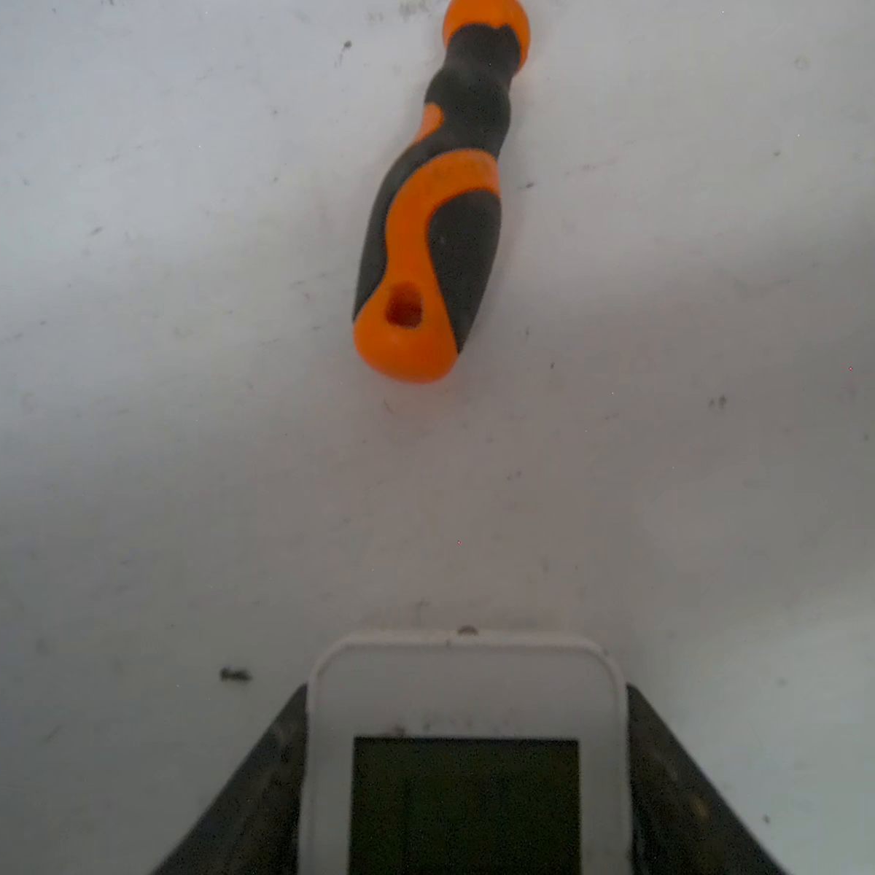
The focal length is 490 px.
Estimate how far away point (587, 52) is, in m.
0.120
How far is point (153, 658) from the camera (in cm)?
10.1
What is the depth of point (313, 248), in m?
0.114
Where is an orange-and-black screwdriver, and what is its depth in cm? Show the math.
Position in the image: (435, 216)
Opposite edges: (387, 173), (499, 199)
Size in the image = √((499 - 387)² + (199 - 173)²) = 115 px
Physical size ≈ 2.2 cm
Depth = focal length · physical size / size in the image = 490 · 2.2 / 115 = 9.4 cm
